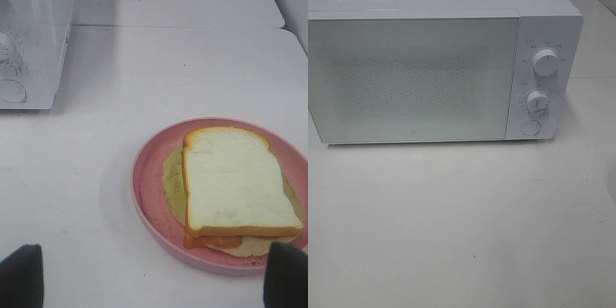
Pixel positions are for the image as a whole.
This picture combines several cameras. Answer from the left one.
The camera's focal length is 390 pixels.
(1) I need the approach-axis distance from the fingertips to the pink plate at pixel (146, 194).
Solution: 30.0 centimetres.
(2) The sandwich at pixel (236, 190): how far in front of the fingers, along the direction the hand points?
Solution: 25.8 centimetres.
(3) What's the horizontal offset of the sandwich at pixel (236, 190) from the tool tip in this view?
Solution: Right by 8.9 centimetres.
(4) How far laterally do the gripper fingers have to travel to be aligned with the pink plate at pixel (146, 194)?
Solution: Left by 0.3 centimetres.
